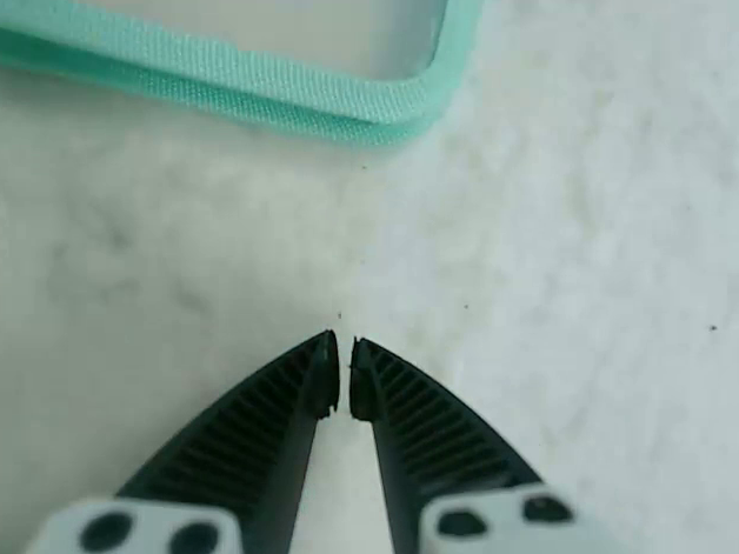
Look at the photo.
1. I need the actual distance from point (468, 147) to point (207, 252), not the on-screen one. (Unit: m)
0.092
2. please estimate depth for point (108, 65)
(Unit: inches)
6.1
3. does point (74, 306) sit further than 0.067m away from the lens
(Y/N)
Y.
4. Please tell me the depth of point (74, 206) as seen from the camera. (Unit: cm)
15.2
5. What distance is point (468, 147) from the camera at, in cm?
17.9
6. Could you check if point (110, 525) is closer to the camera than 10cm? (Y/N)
Y.
